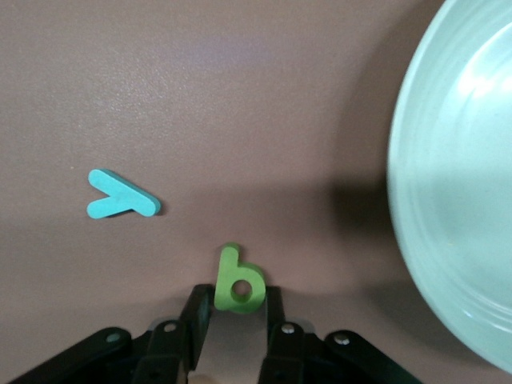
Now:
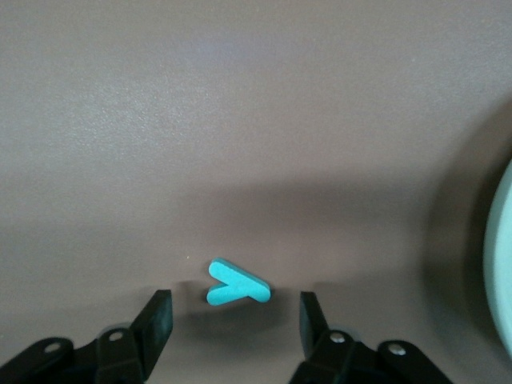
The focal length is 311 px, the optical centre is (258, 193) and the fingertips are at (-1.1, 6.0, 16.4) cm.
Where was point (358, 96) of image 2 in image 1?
out of view
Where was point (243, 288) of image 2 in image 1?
[126, 200]
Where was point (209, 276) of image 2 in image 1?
[89, 185]
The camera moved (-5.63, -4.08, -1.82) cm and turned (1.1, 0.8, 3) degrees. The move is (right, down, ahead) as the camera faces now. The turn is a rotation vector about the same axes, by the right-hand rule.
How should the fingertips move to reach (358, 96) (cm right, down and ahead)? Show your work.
Same point in image 1: out of view, so can't triangulate
Estimated depth ≈ 15.7 cm
Right of the camera = (x - centre x) * depth / focal length = (358 - 258) * 15.7 / 311 = 5.0 cm
Down from the camera = (y - centre y) * depth / focal length = (96 - 193) * 15.7 / 311 = -4.9 cm
From the fingertips = (right, down, depth) - fingertips = (5.0, -4.9, 15.7) - (-1.1, 6.0, 16.4) = (6.1, -10.9, -0.7) cm
If I closed now, would that point be between the fingertips? no
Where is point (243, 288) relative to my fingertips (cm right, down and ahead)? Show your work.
Same point in image 1: (126, 200)
Lens distortion: small
With the camera's turn undone = (126, 200) rotated by (-1.1, -0.8, -3) degrees = (121, 213)
Shift in x = 121 - 243 = -122 px
Pixels from centre = 121 - 258 = -137 px
Depth = (focal length * move right - pixels from centre * move ahead) / shift = (311 * (-5.63) - (-137) * (-1.82)) / (-122) = (-1750.93 - 249.34) / (-122) = -2000.27 / (-122) = 16.4 cm
Right of the camera = (x - centre x) * depth / focal length = (243 - 258) * 16.4 / 311 = -0.8 cm
Down from the camera = (y - centre y) * depth / focal length = (288 - 193) * 16.4 / 311 = 5.0 cm
From the fingertips = (right, down, depth) - fingertips = (-0.8, 5.0, 16.4) - (-1.1, 6.0, 16.4) = (0.3, -1.0, 0.0) cm
If I closed now, would that point be between the fingertips? yes
